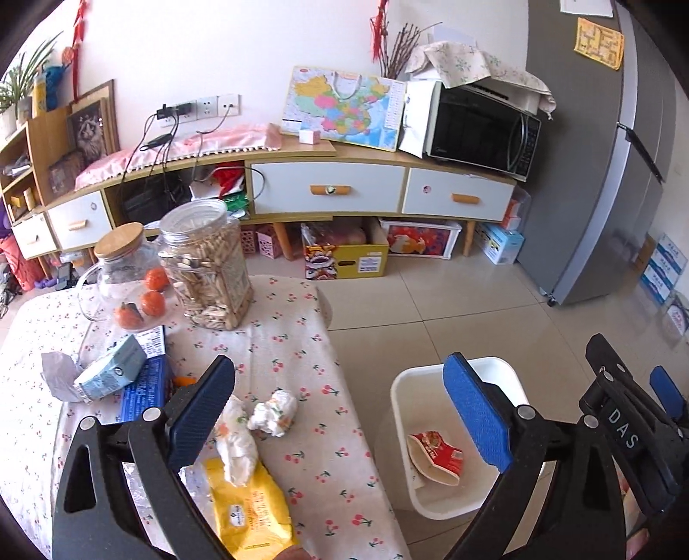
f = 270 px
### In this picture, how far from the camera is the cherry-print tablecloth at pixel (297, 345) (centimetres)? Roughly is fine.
33 centimetres

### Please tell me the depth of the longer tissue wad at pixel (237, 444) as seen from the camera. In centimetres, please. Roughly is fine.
19 centimetres

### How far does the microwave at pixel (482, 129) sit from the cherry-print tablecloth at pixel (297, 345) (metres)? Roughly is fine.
0.83 metres

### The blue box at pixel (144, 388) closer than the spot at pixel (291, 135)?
yes

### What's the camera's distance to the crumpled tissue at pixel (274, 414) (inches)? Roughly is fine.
9 inches

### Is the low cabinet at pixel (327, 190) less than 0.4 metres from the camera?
no

